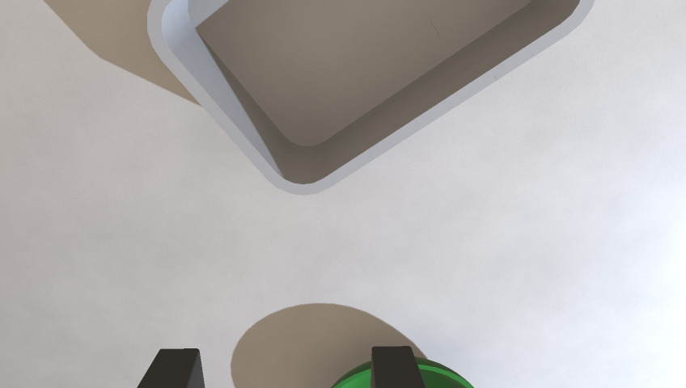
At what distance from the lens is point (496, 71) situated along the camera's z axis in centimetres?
19.4

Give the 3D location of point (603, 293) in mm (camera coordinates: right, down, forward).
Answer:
(144, 55, 297)

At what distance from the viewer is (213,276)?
28.7 centimetres

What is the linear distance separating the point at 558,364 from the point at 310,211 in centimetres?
18.2

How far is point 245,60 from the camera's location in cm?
22.9

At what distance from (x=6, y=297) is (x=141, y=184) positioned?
0.358ft

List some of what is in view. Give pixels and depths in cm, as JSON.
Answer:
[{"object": "tray", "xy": [343, 70], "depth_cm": 23.2}]

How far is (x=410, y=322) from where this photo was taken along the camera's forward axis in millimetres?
305

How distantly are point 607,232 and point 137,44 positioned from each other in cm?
24.4

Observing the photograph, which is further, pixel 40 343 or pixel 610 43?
pixel 40 343

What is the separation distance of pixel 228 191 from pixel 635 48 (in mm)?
195

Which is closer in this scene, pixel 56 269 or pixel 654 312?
pixel 56 269

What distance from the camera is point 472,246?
281 millimetres

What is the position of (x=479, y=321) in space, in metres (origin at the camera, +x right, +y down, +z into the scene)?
(0.078, 0.072, 0.305)

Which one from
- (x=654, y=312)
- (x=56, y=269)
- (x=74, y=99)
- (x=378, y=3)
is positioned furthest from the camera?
(x=654, y=312)

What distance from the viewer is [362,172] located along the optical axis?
10.19 inches

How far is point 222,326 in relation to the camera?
0.304 m

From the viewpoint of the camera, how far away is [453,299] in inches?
11.70
